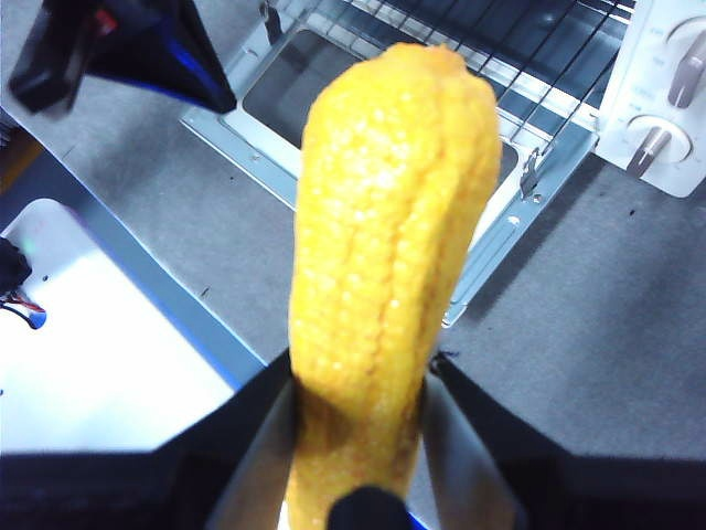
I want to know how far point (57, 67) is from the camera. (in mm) About 208 mm.
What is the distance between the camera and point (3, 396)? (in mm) The camera is 442 mm from point (3, 396).
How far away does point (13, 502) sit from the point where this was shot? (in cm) Maybe 5.3 cm.
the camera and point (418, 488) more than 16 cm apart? yes
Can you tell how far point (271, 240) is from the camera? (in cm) Point (271, 240) sits about 42.5 cm away.
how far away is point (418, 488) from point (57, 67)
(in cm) Best guess: 31.8 cm.
